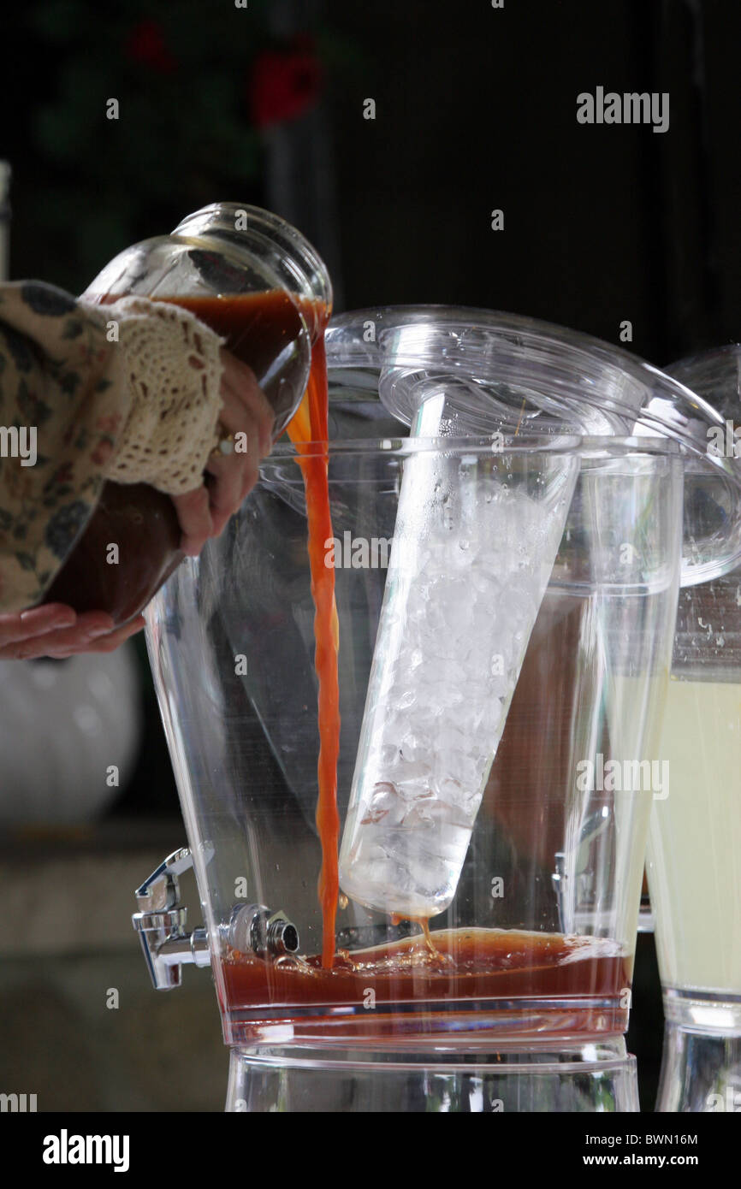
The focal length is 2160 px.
the chrome spigot at 168,924 to the glass jug at 255,327 dist: 0.34 metres
gripper opening for the glass jug at 255,327: 0.12 metres
